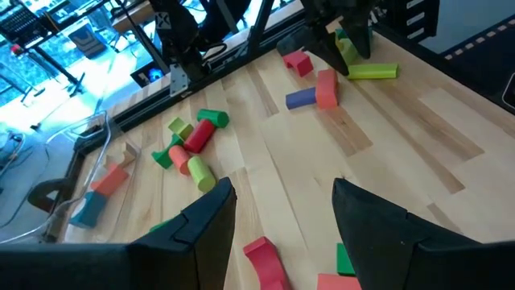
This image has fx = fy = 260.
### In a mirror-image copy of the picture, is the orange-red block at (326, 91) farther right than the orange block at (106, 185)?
No

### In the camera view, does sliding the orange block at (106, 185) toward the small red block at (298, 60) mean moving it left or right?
Right

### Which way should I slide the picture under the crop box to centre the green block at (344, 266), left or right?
Left

